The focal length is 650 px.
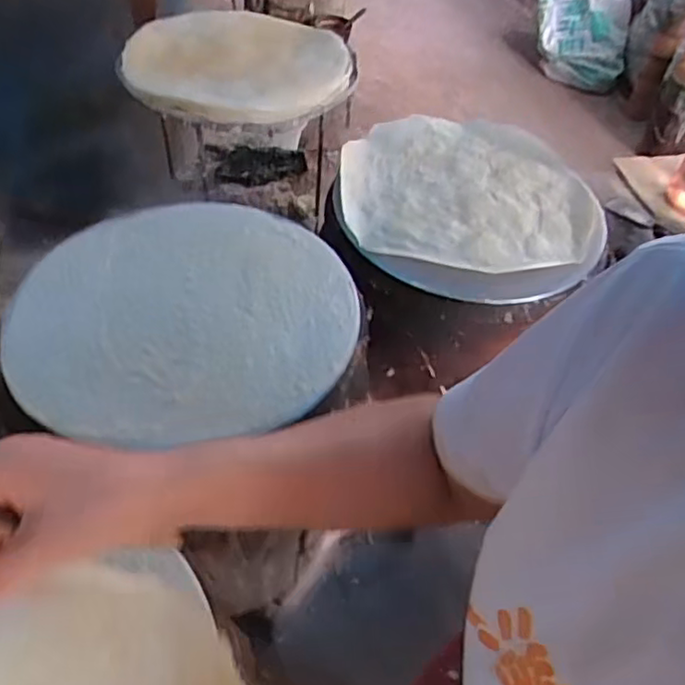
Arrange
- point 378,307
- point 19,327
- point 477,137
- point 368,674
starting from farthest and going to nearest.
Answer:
point 368,674, point 477,137, point 378,307, point 19,327

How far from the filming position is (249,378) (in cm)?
66.2

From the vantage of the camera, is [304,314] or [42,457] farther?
[304,314]

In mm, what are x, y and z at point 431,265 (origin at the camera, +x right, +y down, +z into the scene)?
(114, -98, 835)

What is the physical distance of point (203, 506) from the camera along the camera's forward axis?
360mm

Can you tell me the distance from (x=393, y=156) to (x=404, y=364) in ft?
1.029

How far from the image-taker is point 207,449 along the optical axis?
37.7 cm

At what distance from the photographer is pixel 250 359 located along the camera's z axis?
0.677 metres

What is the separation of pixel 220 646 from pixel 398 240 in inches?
22.86

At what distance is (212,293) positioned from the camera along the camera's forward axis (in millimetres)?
736

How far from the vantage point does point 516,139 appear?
106.1 centimetres

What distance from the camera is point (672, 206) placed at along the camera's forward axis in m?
1.155

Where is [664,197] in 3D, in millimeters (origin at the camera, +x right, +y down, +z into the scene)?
(580, -262, 1180)

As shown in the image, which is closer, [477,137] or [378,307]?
[378,307]

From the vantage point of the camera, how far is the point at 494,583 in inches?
12.99

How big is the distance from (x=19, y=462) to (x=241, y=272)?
18.21 inches

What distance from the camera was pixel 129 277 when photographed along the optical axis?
0.755m

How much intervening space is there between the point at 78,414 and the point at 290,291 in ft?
0.851

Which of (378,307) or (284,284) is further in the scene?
(378,307)

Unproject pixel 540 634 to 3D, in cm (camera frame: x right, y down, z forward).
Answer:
(9.1, 13.5, 30.2)

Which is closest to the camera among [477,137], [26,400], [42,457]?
[42,457]

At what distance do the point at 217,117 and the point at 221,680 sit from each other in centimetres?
82.8

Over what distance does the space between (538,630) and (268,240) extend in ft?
1.948
